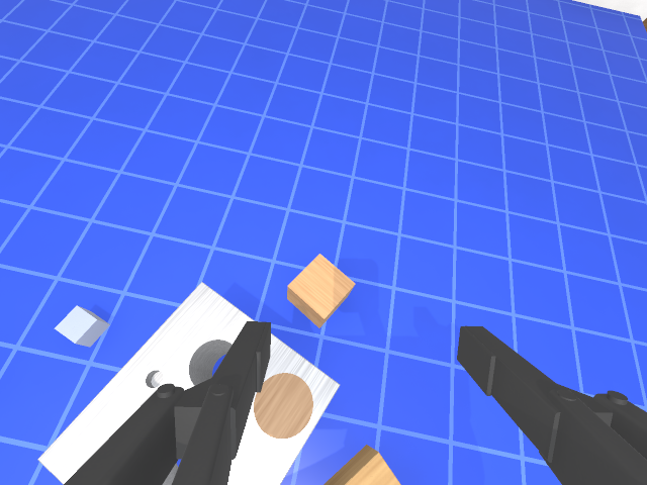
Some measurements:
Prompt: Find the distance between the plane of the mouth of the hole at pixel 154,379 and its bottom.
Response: 0.9 cm.

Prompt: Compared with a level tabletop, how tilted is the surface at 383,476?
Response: 0 deg.

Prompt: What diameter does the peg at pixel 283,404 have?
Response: 2.9 cm.

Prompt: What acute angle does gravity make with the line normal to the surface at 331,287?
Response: 0 deg.

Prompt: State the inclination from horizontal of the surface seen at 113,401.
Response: 0 deg.

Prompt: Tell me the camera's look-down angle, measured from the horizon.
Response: 64 deg.

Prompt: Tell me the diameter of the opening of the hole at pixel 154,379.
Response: 1.0 cm.

